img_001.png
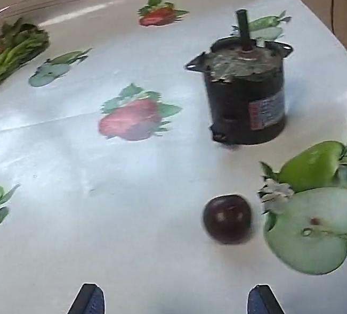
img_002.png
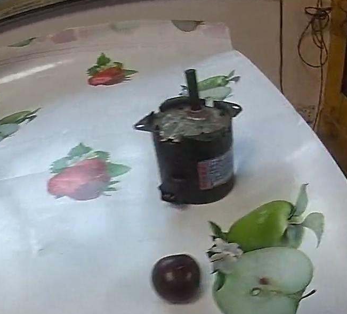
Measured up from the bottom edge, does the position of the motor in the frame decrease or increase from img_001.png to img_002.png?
decrease

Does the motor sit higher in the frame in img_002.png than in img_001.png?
no

